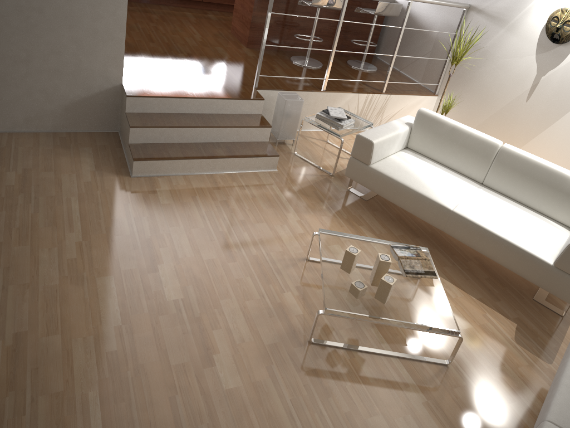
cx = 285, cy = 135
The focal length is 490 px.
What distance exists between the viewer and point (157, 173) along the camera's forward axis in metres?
3.75

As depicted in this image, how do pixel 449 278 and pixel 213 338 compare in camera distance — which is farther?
pixel 449 278

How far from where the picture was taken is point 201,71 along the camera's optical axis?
4.75 meters

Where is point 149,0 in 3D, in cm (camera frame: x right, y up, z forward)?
(-188, 187, 677)

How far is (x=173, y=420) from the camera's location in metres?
2.09

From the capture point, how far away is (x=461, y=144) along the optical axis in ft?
12.9

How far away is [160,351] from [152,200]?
1.28 m

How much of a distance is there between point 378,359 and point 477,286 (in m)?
1.11

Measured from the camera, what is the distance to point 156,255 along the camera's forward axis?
2972 millimetres

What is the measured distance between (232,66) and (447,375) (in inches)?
137

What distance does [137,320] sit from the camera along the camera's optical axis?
2.51 metres

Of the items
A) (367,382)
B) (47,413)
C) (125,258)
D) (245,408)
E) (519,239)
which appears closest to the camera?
(47,413)

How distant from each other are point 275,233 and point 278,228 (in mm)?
69

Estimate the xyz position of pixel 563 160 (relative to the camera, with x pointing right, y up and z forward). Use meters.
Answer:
(2.45, -0.21, 4.29)

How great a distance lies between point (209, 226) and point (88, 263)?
2.68 ft

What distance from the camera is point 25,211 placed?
309 centimetres

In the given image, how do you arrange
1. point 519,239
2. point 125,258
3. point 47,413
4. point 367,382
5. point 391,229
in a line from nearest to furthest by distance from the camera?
point 47,413 → point 367,382 → point 125,258 → point 519,239 → point 391,229

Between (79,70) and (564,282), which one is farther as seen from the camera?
(79,70)

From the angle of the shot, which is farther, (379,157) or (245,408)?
(379,157)

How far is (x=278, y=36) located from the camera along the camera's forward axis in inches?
232

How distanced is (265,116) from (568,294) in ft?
9.50

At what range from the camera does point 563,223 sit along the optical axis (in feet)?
11.6

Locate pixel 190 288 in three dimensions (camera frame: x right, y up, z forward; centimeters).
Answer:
(-54, -87, 278)
